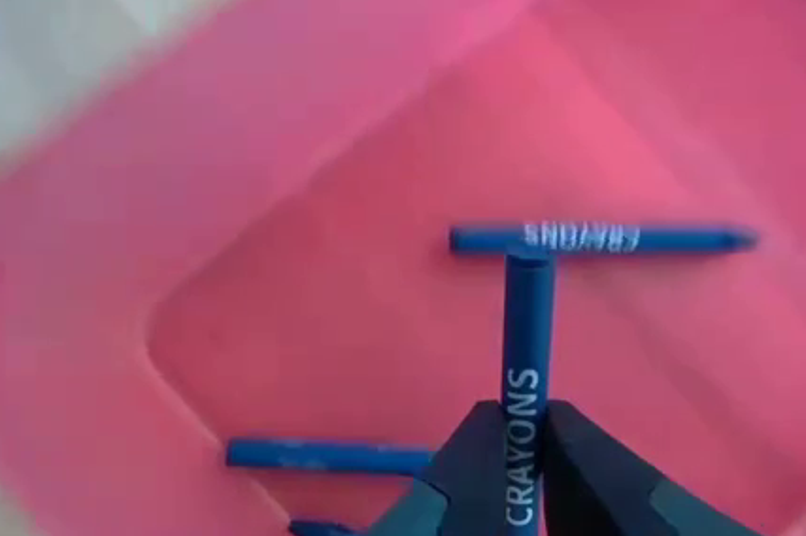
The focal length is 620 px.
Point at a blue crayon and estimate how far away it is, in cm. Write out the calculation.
Pixel: (554, 236)
Opposite edges: (450, 237), (755, 237)
Size in the image = 755 - 450 = 305 px
True size ≈ 9.2 cm
Depth = focal length × true size / size in the image = 620 × 9.2 / 305 = 18.7 cm
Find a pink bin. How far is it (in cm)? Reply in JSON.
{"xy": [191, 285], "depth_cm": 16.2}
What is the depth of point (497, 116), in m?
0.18
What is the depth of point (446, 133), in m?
0.17
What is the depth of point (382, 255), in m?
0.17
